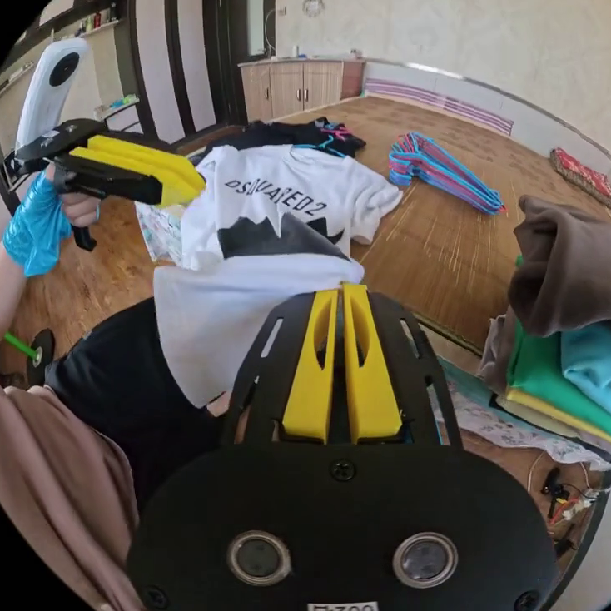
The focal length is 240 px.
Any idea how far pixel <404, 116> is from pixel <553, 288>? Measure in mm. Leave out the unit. 1821
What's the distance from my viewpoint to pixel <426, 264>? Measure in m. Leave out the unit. 0.455
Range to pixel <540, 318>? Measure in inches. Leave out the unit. 4.6
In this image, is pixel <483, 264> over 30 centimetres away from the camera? yes
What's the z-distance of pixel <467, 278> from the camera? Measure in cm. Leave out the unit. 43.1
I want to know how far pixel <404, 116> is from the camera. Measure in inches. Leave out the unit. 48.7
